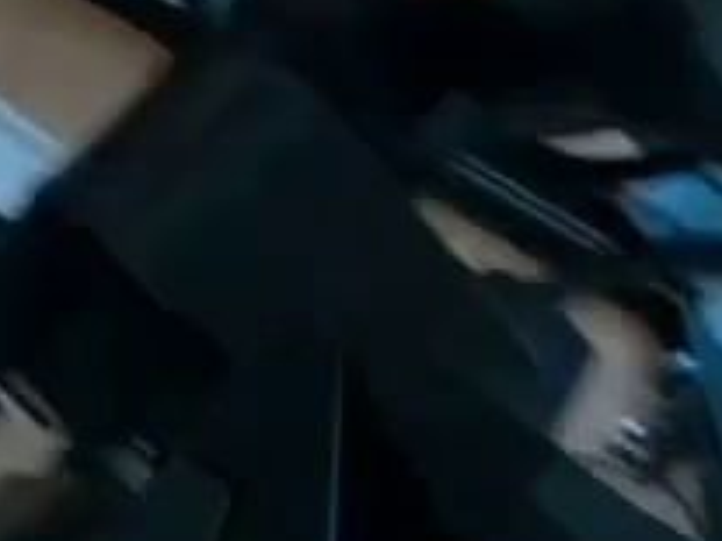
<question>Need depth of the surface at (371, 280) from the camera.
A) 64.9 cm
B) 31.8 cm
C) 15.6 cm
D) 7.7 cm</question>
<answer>C)</answer>
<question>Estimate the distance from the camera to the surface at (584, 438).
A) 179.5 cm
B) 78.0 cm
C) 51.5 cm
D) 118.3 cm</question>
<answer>C)</answer>
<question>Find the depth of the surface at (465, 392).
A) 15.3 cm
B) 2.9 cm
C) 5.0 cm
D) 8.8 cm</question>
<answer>D)</answer>
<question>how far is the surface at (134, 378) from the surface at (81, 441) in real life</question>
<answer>1.5 cm.</answer>
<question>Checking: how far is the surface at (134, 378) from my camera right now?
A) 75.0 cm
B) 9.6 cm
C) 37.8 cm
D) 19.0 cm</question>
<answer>D)</answer>
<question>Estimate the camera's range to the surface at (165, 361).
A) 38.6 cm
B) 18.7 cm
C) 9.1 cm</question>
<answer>B)</answer>
